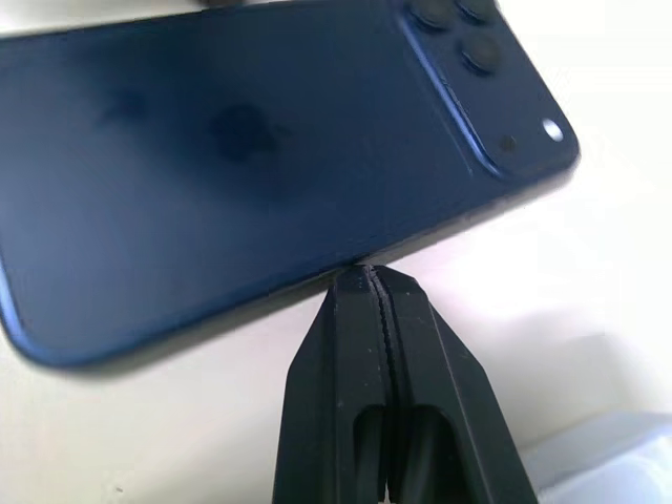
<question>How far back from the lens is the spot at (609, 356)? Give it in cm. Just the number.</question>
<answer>12.0</answer>
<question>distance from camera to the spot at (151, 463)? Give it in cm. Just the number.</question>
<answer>8.5</answer>
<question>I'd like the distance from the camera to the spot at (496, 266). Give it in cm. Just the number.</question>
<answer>12.2</answer>
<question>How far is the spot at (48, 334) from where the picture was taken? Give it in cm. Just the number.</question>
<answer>7.7</answer>
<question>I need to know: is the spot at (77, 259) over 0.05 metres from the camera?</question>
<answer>Yes</answer>
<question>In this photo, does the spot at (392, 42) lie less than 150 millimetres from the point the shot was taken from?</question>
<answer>Yes</answer>
